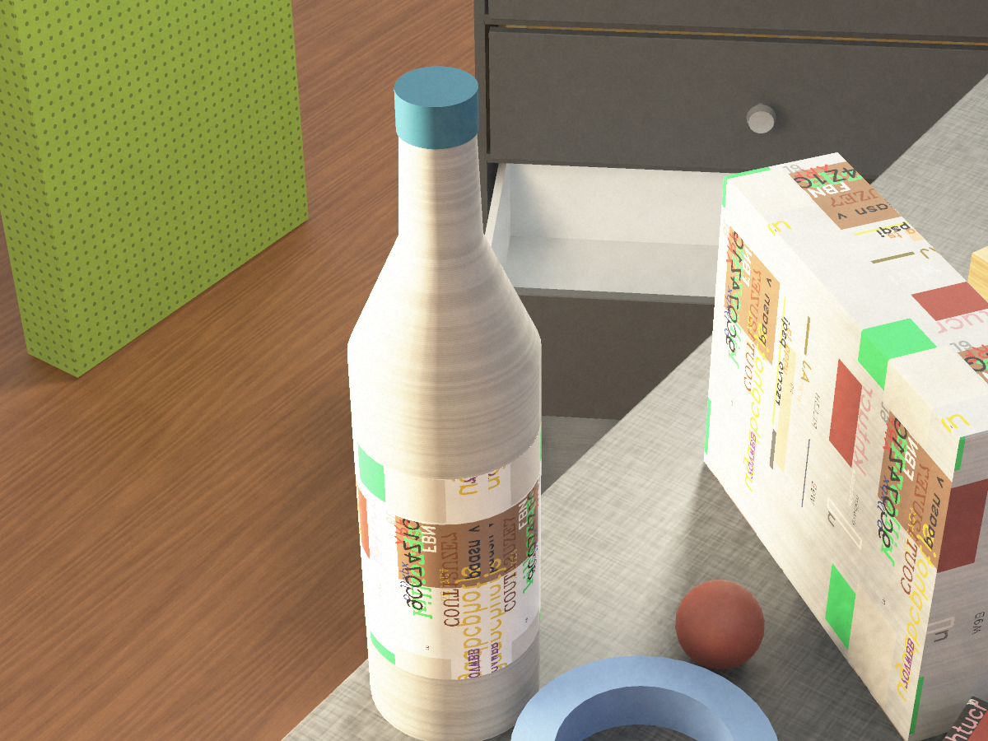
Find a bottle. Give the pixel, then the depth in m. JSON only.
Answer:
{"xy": [447, 443], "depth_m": 0.746}

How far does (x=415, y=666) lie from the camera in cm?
82.2

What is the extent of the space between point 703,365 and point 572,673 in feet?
0.875

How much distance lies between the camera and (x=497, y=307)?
0.736m

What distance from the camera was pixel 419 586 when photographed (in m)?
0.793

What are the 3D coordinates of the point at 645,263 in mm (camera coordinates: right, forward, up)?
(159, 2054, 112)

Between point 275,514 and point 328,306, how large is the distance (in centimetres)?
41.0

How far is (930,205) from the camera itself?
1.189 meters

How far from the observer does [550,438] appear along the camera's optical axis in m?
2.293

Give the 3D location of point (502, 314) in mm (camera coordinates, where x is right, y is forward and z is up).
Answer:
(3, 738, 21)

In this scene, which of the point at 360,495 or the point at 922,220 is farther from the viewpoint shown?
the point at 922,220

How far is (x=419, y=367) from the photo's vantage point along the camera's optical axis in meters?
0.732

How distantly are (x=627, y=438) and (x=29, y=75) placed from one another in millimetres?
1354

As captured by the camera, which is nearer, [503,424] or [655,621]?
[503,424]

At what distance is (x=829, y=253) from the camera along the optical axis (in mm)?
843

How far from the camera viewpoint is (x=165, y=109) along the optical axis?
2.387m

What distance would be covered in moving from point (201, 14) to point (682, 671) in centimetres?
169.1

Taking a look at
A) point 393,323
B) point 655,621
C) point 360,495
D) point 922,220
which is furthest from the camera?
point 922,220
